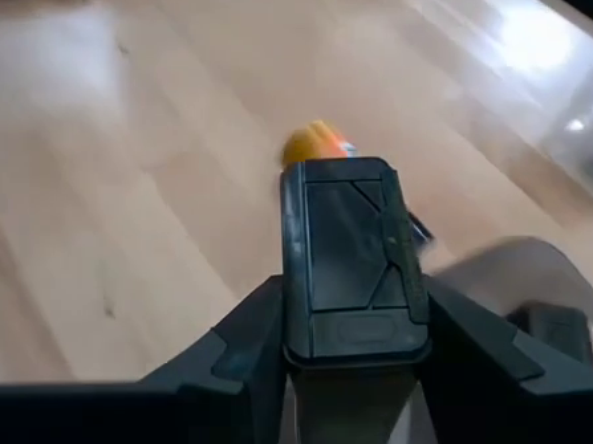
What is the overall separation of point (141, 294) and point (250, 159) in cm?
12.6

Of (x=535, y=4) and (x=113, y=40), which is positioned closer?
(x=113, y=40)

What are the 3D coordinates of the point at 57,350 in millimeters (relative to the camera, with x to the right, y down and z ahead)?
(-137, 74, 251)

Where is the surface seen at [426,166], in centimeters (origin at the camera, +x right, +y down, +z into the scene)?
(10.6, -4.6, 34.3)

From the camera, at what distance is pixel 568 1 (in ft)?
1.62

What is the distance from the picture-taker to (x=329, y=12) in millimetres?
429

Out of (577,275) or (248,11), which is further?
(248,11)

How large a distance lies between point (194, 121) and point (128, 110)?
0.05m

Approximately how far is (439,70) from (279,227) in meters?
0.23

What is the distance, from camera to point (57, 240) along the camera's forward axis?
28.3 centimetres

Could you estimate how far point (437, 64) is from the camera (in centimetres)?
40.7

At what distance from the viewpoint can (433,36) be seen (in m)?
0.43

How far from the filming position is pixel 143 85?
14.00 inches

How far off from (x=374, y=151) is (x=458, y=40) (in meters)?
0.19

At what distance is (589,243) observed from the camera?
1.058 feet

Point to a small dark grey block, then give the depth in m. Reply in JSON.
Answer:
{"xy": [344, 247], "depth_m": 0.094}

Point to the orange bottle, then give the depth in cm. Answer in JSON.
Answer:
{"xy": [316, 143], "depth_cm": 28.4}

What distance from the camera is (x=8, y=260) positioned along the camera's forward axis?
27.4 cm
